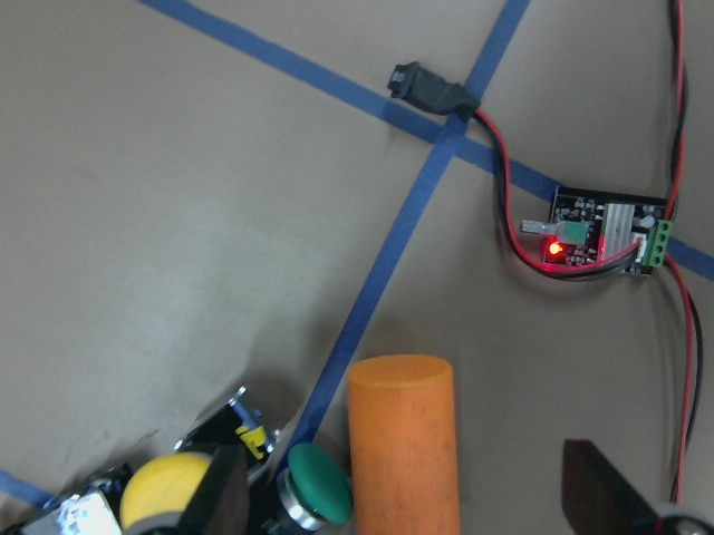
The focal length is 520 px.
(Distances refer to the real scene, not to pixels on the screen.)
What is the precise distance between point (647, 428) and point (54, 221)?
0.299m

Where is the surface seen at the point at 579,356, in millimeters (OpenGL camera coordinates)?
(105, -41, -246)

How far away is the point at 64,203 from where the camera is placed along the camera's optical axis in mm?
243

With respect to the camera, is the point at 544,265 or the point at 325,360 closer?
the point at 544,265

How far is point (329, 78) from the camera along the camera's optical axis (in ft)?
0.779

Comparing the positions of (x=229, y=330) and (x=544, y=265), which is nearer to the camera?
(x=544, y=265)

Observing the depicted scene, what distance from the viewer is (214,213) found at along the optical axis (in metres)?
0.242

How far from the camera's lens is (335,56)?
237 mm

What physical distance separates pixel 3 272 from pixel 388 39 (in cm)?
21.2

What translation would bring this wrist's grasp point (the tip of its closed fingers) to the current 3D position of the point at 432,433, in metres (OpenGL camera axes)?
(0.017, -0.009, -0.051)

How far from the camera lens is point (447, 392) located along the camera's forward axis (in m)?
0.213

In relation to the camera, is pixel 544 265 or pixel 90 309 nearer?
pixel 544 265

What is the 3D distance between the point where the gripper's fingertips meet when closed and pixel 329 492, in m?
0.082

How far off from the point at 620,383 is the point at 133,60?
0.274 meters

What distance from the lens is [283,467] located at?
0.833ft

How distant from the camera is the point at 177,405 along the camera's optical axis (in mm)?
250

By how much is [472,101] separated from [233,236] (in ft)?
0.412

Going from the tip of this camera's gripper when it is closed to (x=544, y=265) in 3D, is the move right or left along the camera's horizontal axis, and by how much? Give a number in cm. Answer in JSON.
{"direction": "right", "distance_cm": 6.8}

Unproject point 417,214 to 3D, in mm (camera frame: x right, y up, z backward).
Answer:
(27, 26, -242)

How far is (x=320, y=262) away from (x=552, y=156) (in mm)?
118

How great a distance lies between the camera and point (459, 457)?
0.252m

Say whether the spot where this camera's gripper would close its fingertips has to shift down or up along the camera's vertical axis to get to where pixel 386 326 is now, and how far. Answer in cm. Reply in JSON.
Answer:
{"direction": "up", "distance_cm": 3.0}

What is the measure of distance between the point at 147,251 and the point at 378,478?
5.79 inches

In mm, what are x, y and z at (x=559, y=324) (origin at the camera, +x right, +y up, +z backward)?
(95, -26, -245)

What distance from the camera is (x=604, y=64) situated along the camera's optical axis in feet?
0.775
